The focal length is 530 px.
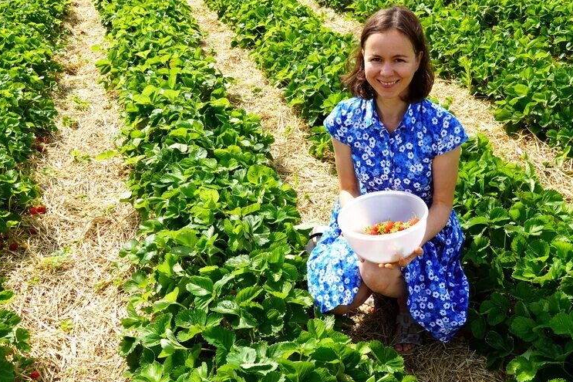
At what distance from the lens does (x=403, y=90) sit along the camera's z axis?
8.40 feet

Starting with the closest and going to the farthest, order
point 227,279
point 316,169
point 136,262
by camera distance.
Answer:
1. point 227,279
2. point 136,262
3. point 316,169

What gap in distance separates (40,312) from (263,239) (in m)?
1.57

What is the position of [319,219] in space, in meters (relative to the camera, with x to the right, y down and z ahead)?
(0.26, 0.22, 4.06)

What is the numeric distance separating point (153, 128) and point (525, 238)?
2954mm

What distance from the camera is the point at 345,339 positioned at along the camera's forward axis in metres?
2.44

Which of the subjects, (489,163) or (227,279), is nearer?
(227,279)

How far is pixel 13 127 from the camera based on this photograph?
15.9 ft

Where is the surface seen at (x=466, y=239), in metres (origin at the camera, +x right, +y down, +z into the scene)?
(1.10, 0.30, 3.12)

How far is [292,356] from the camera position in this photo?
2502 mm

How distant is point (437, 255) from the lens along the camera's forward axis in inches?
108

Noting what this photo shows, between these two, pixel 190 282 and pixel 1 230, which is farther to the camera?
pixel 1 230

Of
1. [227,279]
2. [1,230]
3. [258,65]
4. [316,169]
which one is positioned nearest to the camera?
[227,279]

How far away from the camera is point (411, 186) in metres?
2.76

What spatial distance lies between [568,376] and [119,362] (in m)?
2.41

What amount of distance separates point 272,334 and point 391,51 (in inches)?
56.8

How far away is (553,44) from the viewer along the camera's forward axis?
611 centimetres

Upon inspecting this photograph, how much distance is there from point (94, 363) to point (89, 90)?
4296 millimetres

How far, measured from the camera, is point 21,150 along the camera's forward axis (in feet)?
15.8

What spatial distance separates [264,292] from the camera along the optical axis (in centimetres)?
275

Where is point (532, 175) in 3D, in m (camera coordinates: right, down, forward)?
(1.76, -0.11, 3.63)

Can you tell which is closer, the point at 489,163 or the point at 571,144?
the point at 489,163

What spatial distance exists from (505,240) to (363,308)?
0.95m
